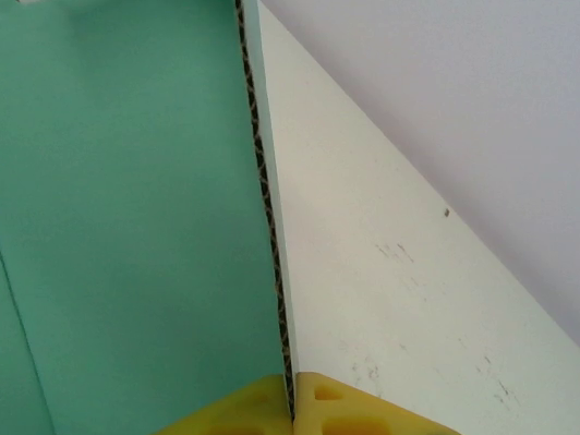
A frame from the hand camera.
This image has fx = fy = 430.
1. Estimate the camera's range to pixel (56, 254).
It's 134 millimetres away.
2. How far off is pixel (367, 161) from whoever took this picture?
I'd say 430 millimetres.
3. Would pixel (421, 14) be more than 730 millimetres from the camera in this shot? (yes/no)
no
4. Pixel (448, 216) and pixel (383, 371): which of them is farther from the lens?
Pixel (448, 216) is deeper.
